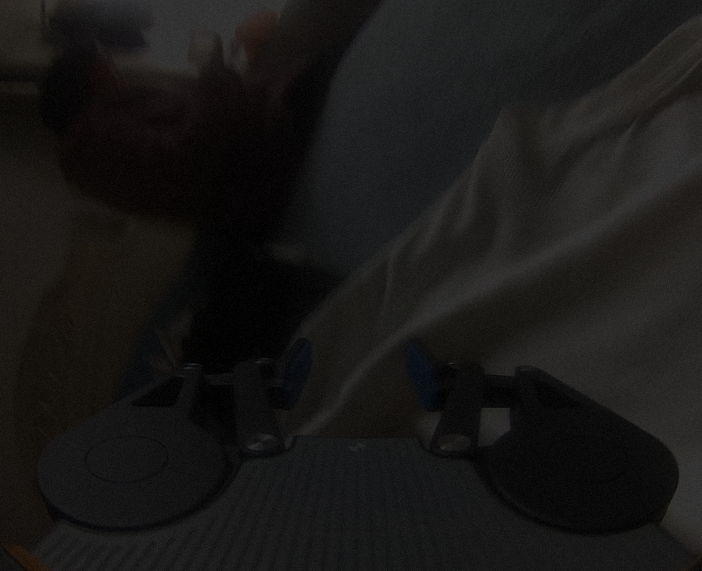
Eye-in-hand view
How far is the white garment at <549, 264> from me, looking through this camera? 12.4 centimetres
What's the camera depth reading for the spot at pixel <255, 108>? 58.0 centimetres
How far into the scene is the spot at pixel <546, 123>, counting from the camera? 13.2 centimetres
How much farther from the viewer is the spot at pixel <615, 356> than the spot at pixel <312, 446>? 3.5 centimetres
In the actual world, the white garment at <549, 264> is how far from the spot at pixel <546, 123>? 7.3 centimetres
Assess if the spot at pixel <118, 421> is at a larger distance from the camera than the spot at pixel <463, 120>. nope
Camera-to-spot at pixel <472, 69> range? 19.0 centimetres
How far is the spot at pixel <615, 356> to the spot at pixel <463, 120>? 17.1 centimetres
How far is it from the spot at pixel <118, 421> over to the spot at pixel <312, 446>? 4.3 centimetres
